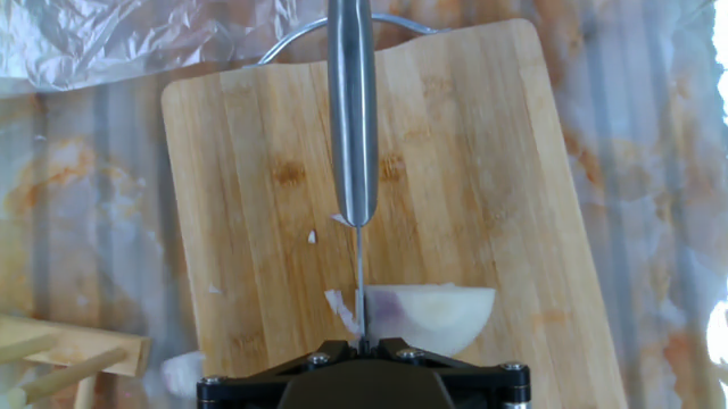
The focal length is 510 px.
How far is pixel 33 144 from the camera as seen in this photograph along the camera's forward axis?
331 mm

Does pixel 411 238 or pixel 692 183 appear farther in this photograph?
pixel 692 183

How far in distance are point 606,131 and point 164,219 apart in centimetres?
28.8

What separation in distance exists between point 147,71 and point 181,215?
9.7 centimetres

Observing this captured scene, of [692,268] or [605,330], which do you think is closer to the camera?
[605,330]

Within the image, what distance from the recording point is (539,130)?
314 mm

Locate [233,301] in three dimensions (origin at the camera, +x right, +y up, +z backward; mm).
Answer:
(-80, -53, -304)

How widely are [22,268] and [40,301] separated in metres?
0.024

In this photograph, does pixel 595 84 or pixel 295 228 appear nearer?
pixel 295 228

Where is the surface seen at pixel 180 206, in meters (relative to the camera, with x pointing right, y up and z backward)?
(-0.114, 0.003, -0.311)

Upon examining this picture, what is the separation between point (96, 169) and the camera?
32.9 centimetres

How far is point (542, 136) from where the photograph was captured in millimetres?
314

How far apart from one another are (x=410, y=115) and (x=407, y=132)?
1.1 centimetres

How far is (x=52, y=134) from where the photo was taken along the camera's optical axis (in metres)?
0.332

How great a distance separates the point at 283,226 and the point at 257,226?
1.6 cm

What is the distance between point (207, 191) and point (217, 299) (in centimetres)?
6.5

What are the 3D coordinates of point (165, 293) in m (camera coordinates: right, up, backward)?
(-0.127, -0.051, -0.322)

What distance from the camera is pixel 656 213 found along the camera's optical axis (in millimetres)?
327

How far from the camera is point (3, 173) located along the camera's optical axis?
1.080 ft

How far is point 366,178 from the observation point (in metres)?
0.162

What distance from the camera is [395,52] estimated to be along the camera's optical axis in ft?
1.048
